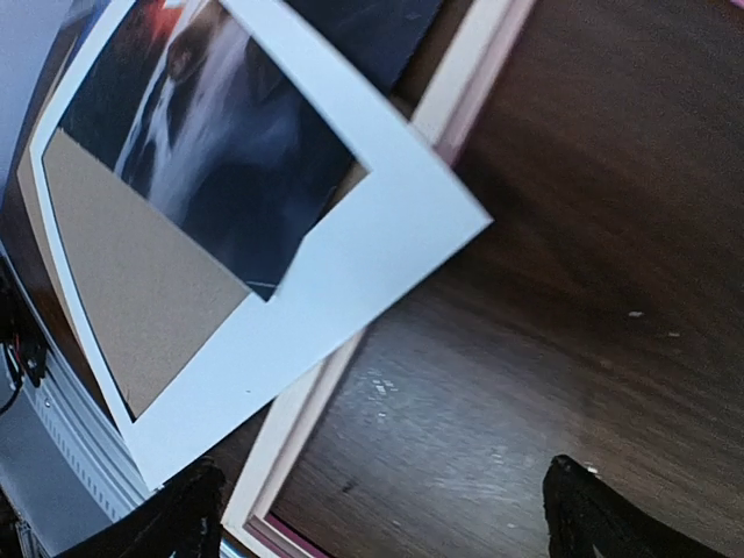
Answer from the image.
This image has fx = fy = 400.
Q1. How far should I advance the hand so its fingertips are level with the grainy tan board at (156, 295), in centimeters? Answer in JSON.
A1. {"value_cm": 14.2}

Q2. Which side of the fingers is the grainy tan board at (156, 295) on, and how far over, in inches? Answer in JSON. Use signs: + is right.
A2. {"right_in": -5.8}

